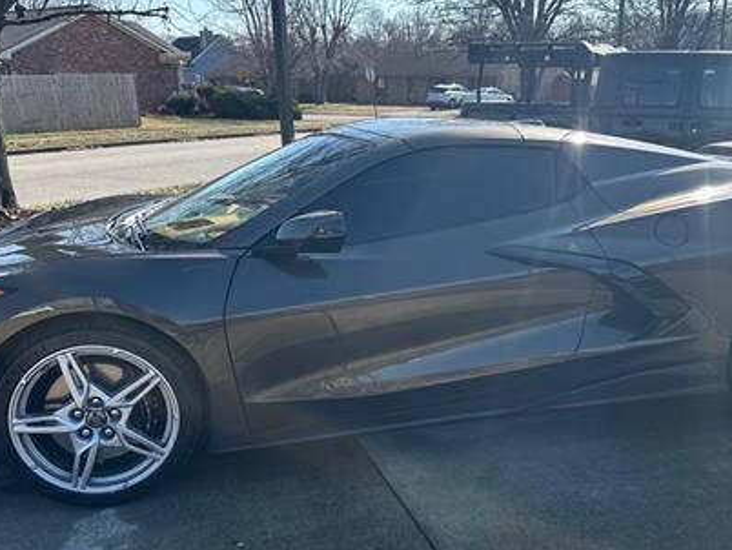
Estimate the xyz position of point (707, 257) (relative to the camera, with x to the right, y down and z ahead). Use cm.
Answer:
(153, -8, 354)

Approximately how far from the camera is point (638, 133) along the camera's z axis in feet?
28.2

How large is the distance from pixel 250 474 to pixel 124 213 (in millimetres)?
1550

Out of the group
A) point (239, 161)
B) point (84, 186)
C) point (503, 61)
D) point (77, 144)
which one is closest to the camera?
point (503, 61)

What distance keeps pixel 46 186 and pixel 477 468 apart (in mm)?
11568

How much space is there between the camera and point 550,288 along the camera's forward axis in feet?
11.1

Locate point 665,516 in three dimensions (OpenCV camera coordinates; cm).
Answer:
(116, 94, 301)

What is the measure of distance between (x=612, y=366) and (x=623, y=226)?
0.62 meters

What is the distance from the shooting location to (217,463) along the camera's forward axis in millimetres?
3527

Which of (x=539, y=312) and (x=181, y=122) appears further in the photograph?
(x=181, y=122)

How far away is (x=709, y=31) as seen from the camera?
1267 inches

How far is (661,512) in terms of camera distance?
304cm

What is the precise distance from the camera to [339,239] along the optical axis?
3.21 m

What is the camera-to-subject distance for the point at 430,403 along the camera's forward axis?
3.31 m

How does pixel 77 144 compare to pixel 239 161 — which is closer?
pixel 239 161

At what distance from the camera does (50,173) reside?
15.3 m

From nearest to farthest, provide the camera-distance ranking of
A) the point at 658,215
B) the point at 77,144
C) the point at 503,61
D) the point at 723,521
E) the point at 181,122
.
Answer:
1. the point at 723,521
2. the point at 658,215
3. the point at 503,61
4. the point at 77,144
5. the point at 181,122

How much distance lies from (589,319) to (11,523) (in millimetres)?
2468

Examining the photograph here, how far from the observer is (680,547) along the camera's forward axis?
2.80m

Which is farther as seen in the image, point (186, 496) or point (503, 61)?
point (503, 61)

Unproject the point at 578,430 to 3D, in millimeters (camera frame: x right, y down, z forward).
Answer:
(1022, 750, 3788)

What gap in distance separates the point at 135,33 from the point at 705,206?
38.1 metres

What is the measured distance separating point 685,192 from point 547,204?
684 mm
